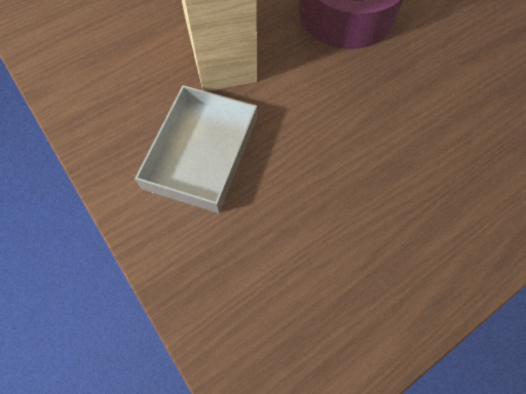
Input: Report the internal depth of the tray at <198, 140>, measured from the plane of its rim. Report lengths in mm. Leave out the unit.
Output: 20
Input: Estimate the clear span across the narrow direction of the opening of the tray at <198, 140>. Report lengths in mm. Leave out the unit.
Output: 74
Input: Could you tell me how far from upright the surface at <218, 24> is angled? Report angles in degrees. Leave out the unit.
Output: 0
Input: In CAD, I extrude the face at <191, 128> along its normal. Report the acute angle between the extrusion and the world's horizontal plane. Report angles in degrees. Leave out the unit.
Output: 90
